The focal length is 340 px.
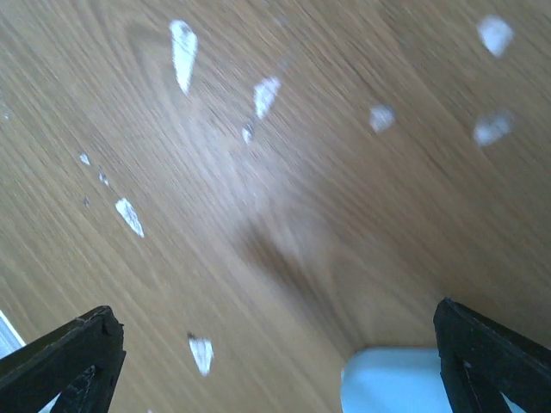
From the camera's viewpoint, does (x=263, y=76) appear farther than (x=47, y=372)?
Yes

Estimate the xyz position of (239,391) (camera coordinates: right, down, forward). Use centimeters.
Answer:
(-1.6, 7.7, 14.0)

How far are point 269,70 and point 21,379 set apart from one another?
94mm

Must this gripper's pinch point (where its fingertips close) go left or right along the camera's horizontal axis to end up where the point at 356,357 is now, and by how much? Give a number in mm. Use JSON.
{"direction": "right", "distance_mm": 26}

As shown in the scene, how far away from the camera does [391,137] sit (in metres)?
0.092

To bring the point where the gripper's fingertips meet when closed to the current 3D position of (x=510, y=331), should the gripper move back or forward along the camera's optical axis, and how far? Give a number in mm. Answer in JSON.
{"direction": "back", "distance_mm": 23}

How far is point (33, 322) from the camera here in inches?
7.76

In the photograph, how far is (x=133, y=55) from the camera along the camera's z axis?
12.1 cm

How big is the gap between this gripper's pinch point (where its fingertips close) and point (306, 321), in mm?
25

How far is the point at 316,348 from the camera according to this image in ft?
0.391

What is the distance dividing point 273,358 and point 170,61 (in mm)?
114

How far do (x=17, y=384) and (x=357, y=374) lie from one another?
9.1 centimetres

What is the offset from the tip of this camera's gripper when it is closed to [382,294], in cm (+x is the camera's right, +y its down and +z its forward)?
(3.2, -0.6, 0.9)

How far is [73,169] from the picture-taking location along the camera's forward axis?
0.149 meters

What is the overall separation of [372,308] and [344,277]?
1.3 cm

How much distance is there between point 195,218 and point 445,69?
0.093 meters

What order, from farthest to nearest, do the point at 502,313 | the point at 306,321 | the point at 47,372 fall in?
the point at 306,321, the point at 502,313, the point at 47,372

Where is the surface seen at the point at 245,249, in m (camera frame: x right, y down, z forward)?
(-0.011, 0.015, 0.121)

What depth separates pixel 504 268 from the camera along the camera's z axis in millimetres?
89

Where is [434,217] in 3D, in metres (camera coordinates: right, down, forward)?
(0.043, 0.003, 0.093)

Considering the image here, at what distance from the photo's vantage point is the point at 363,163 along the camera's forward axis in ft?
0.318

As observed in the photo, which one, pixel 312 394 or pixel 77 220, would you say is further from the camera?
pixel 77 220

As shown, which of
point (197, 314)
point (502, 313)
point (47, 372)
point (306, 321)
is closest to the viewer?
point (47, 372)

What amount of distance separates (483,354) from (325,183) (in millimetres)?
58

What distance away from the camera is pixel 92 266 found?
161 mm

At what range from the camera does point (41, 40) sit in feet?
0.453
